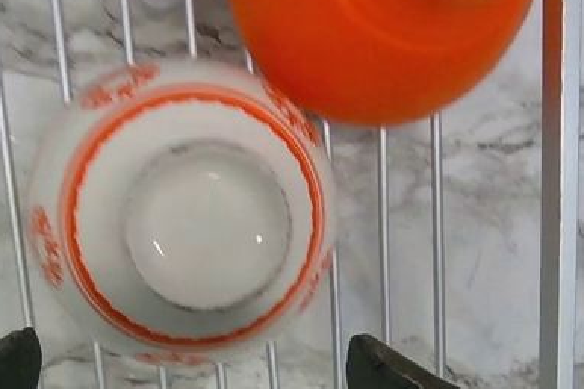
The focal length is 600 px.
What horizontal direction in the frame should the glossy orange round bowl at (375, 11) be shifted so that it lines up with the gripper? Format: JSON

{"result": "left"}

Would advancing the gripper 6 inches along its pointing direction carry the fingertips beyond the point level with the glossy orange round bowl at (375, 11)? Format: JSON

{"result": true}

